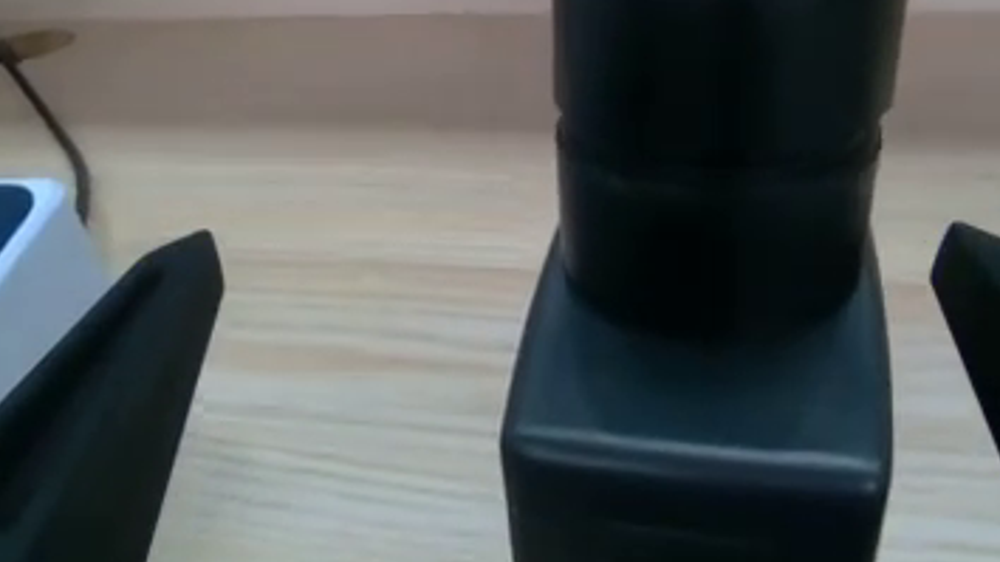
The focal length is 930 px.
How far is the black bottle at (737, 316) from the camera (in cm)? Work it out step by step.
Real size: about 3.3 cm
Endpoints: (529, 308), (882, 323)
Apparent size = sqrt((882 - 529)^2 + (323 - 308)^2) = 353 px
Distance from the camera = focal length * real size / apparent size = 930 * 3.3 / 353 = 8.7 cm
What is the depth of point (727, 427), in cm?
7.8
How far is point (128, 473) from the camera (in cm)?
9.2
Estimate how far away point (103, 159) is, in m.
0.370
